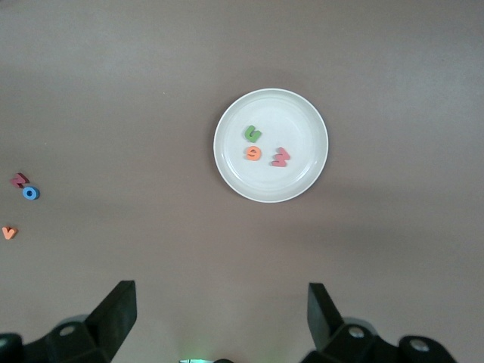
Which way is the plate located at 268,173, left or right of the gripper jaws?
right
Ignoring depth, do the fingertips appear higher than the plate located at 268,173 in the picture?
no
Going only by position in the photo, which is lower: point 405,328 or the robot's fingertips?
point 405,328
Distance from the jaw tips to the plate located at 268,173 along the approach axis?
37.9 cm
